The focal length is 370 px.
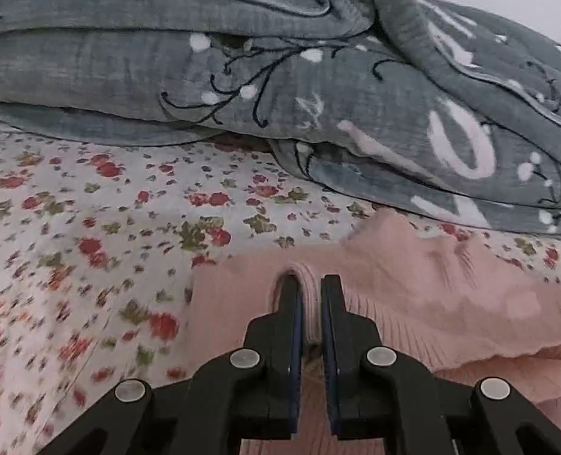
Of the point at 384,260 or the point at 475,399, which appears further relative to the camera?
the point at 384,260

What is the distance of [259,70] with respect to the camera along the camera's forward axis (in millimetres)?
299

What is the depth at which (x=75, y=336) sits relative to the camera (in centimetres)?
19.6

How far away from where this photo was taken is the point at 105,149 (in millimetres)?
345

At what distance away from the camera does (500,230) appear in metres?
0.365

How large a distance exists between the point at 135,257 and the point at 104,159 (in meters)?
0.133

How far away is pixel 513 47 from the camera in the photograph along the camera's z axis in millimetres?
433

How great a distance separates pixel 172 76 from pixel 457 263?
11.86 inches

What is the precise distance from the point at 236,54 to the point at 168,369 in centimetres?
26.0

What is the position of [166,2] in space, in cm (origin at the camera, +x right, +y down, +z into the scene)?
(-10.0, -18.7, 25.9)

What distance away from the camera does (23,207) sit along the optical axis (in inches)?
10.31

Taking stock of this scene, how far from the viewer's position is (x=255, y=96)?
0.307 m

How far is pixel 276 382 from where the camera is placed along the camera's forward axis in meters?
0.080

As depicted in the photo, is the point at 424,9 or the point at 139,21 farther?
the point at 424,9

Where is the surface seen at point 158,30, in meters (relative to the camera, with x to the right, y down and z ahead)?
(-0.109, -0.167, 0.274)

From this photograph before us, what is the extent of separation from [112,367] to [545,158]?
45.2cm

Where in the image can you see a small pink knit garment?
(464, 303)

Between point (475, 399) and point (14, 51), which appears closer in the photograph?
point (475, 399)

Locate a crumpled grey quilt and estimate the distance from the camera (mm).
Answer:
(195, 28), 280 mm
